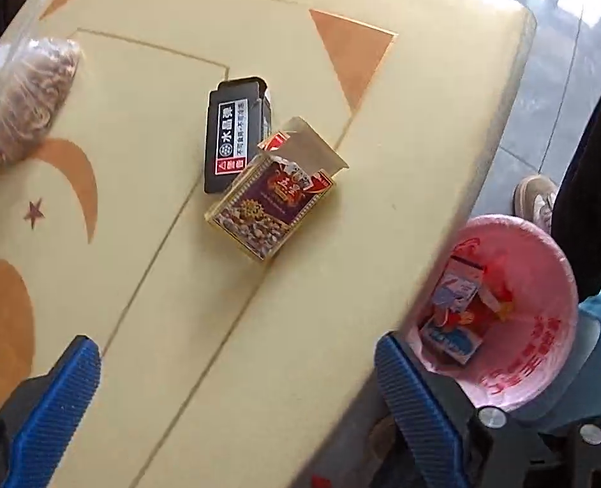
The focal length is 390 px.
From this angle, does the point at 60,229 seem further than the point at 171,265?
Yes

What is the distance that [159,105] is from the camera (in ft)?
1.229

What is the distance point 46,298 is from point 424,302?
38.5 centimetres

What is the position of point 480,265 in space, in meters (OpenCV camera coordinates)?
(0.297, 0.035, 0.598)

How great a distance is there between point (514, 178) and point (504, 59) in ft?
1.606

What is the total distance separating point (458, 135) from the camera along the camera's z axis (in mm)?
309

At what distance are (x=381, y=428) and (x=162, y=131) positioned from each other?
2.070ft

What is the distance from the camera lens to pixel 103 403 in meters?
0.333

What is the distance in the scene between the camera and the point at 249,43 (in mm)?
365

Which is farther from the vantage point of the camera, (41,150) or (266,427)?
(41,150)

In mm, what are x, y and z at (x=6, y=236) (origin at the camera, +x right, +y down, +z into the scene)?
(-369, -8, 396)

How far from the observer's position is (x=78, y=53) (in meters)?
0.416

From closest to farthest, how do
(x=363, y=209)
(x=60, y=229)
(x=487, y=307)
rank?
(x=363, y=209), (x=60, y=229), (x=487, y=307)

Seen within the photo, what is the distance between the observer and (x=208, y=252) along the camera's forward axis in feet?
1.104

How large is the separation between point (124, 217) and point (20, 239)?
0.169 meters

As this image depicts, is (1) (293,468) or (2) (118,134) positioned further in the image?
(2) (118,134)

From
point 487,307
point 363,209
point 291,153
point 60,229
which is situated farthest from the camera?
point 487,307

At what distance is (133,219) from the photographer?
35.8 centimetres

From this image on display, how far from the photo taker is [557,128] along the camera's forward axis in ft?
2.362

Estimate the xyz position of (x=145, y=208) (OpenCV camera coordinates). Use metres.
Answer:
(-0.148, -0.035, 0.357)

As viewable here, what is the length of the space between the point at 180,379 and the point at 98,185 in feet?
0.723

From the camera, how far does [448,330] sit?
666 mm

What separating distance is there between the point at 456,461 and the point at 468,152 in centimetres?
28.7
